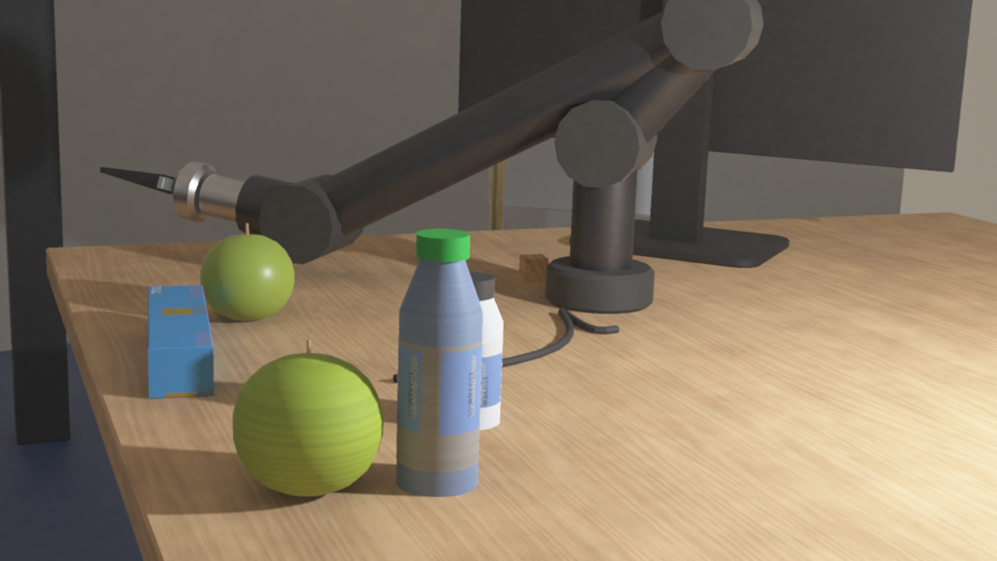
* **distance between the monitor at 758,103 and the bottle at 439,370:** 0.81 meters
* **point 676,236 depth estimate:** 1.49 meters
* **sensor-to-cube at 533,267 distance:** 1.30 meters
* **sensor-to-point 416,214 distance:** 4.64 meters
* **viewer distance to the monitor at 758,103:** 1.45 meters
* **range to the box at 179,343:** 0.92 meters
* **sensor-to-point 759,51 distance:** 1.44 meters
